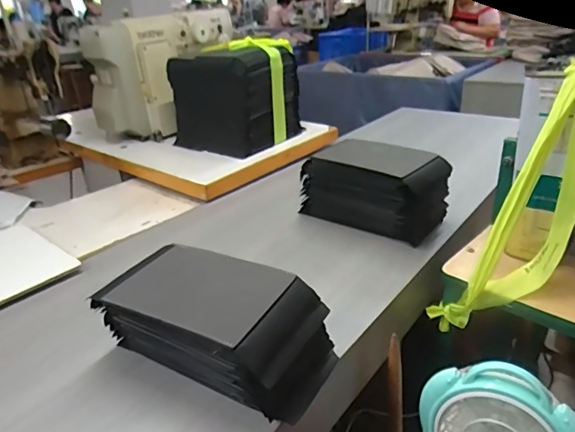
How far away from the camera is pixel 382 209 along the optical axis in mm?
904

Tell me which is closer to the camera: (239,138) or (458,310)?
(458,310)

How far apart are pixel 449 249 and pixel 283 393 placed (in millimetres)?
487

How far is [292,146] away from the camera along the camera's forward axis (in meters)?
1.360

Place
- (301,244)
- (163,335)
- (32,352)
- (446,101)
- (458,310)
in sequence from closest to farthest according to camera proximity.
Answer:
1. (163,335)
2. (32,352)
3. (458,310)
4. (301,244)
5. (446,101)

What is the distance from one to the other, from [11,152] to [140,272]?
113.6 cm

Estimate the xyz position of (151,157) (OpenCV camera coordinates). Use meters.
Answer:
(-0.439, -0.188, 1.439)

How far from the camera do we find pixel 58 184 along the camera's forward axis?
5.171 ft

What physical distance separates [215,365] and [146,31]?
1213 mm

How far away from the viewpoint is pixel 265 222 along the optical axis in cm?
105.3

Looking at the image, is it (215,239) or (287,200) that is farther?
(287,200)

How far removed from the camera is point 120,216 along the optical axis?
3.562ft

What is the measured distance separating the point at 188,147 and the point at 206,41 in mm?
461

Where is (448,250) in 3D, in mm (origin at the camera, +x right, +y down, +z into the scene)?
(317, 67, 879)

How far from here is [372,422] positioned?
0.938 m

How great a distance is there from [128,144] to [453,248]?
1074 mm

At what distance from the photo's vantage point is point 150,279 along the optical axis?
0.624 meters

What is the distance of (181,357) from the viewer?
1.912 ft

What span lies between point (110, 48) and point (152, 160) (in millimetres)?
355

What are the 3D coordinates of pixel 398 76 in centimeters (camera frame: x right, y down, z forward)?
(65.5, -82.3, 263.4)

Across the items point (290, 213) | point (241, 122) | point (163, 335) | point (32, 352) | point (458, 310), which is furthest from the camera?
point (241, 122)

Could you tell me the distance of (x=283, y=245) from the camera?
95.9 centimetres

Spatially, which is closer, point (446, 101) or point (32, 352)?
point (32, 352)
